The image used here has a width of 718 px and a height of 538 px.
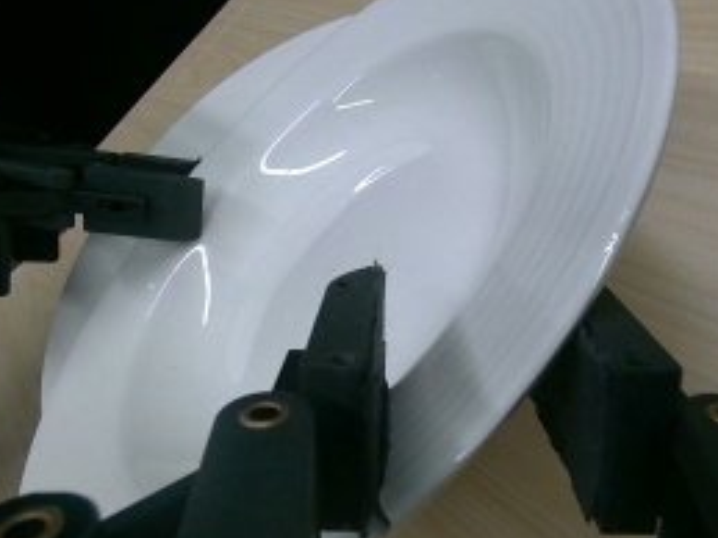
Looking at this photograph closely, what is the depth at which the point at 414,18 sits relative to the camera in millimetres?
207

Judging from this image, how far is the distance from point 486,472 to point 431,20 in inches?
5.71

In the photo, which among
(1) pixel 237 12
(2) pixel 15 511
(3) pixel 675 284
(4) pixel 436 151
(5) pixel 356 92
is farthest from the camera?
(1) pixel 237 12

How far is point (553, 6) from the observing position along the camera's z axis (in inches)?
5.73

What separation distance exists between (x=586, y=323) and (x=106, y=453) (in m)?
0.160

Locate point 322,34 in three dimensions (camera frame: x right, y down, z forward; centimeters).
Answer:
(-1.5, -10.1, 26.3)

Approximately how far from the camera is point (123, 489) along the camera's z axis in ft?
0.576

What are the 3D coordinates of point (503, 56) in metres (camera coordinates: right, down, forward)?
(0.042, -0.061, 0.171)

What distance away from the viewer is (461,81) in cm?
19.0

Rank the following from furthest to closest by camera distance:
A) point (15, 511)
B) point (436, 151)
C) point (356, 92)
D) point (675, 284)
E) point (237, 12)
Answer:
point (237, 12) → point (356, 92) → point (436, 151) → point (675, 284) → point (15, 511)

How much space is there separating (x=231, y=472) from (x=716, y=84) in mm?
207

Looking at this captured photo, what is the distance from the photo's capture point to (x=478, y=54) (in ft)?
0.598

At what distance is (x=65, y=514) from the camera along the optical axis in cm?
6.2

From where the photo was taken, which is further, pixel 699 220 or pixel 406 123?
pixel 406 123

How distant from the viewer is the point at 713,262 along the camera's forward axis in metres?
0.166

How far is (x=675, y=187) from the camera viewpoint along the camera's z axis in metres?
0.185

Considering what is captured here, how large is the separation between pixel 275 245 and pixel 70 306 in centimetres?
8.5

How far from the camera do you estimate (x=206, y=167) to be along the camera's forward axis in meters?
0.249

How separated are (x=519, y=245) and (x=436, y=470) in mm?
37

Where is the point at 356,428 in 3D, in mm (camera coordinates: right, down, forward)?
(0, 20, 75)

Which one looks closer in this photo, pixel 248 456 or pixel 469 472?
pixel 248 456

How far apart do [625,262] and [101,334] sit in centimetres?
18.4
